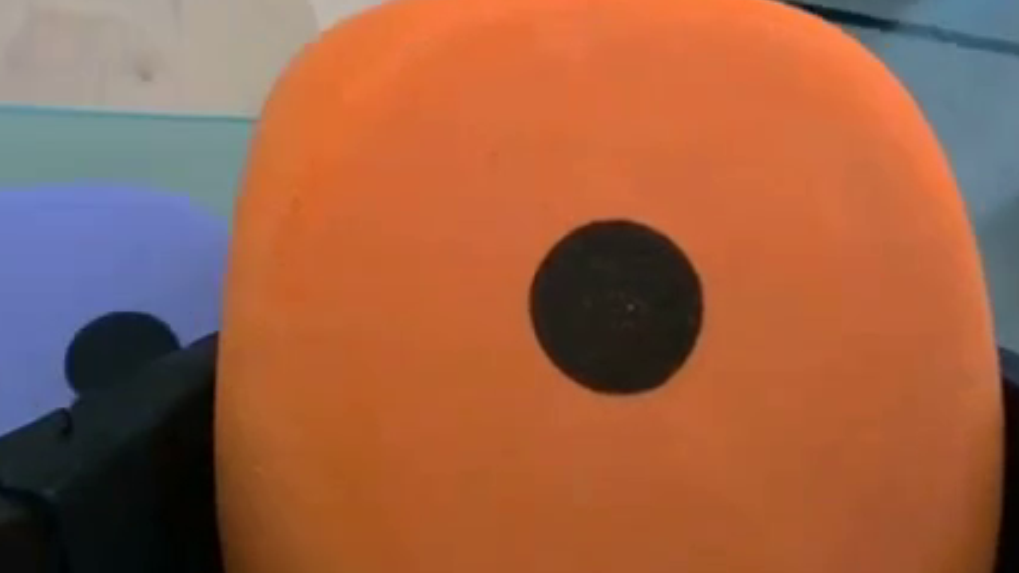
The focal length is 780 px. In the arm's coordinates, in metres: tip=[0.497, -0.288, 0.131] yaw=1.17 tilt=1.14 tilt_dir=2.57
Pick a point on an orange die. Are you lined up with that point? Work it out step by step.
Orange die: at (617, 303)
Where the gripper would land if lowered straight down: (576, 346)
Error right in the image ≈ -0.013 m, after correcting for the viewing angle (in raw pixels, the point is right of the landing spot)
Error up in the image ≈ -0.020 m, after correcting for the viewing angle (in raw pixels, the point is above the landing spot)
Image right, in the arm's axes = (cos(yaw), sin(yaw)) = (cos(1.17), sin(1.17)) = (0.390, 0.921)
Image up, in the arm's axes = (-sin(yaw), cos(yaw)) = (-0.921, 0.390)
Move = error right × image right + error up × image up = -0.013 × (0.390, 0.921) + (-0.020) × (-0.921, 0.390) = (0.013, -0.020) m
Goal = tip + move = (0.497, -0.288) + (0.013, -0.020) = (0.510, -0.308) m
Distance to move = √(0.013² + (-0.020)²) = 0.024 m
Lined up (within 0.02 m)? 0.024 ≥ 0.02, so no
